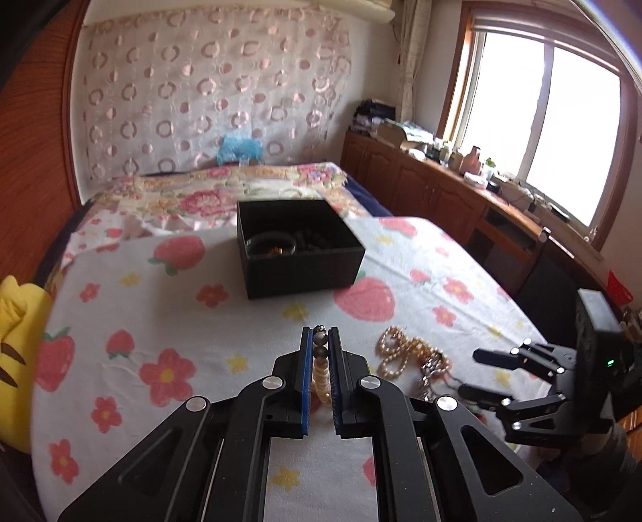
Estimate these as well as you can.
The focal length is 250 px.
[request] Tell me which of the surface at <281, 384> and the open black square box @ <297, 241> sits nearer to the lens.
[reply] The surface at <281, 384>.
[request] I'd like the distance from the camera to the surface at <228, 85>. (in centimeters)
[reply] About 141.5 cm.
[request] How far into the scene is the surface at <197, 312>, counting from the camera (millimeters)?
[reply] About 232 mm.
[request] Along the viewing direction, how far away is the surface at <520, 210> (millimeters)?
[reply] About 1143 mm.
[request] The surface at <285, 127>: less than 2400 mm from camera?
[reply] Yes.
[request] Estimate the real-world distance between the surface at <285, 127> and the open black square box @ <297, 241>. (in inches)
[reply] About 76.6 in.
